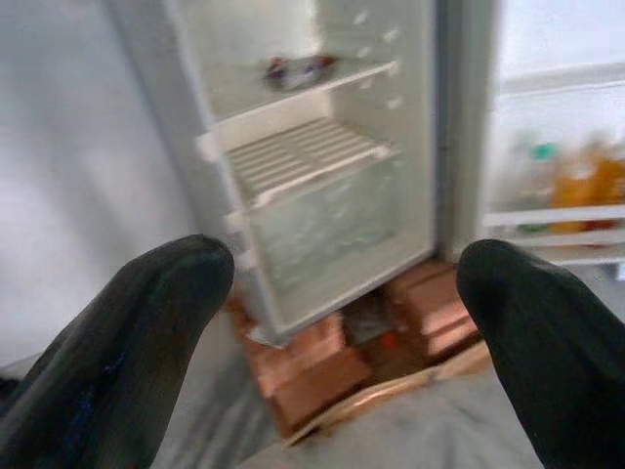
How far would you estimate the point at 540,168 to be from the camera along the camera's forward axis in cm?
66.6

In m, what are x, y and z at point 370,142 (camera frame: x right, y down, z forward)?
(0.112, -0.186, 0.797)

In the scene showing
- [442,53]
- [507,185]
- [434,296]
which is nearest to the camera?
[442,53]

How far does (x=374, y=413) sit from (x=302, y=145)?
1.929 feet

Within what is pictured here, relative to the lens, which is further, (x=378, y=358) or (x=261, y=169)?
(x=378, y=358)

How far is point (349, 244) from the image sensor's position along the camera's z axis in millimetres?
887

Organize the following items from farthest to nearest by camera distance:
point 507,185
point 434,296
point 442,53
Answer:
point 434,296 > point 507,185 > point 442,53

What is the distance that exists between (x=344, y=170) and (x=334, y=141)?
0.344 feet

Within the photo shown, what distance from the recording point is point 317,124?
91.1 cm

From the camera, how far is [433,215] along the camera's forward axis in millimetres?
821

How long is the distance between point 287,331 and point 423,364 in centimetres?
31.8

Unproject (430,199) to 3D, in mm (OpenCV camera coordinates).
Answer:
(232, -70, 798)

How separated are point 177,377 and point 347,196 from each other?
2.457 feet

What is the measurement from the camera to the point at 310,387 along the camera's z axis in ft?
2.752

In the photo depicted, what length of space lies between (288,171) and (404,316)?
41.6 centimetres

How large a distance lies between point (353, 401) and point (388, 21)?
0.718 meters

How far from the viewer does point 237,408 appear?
34.84 inches

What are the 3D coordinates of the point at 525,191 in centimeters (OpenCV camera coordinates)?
(37.2, -7.7, 69.5)

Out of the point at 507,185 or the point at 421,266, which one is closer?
the point at 507,185

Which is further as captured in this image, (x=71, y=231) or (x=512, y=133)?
(x=71, y=231)

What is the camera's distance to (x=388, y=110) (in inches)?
30.71

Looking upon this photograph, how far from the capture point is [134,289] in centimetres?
6.7

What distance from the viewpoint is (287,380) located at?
846 mm
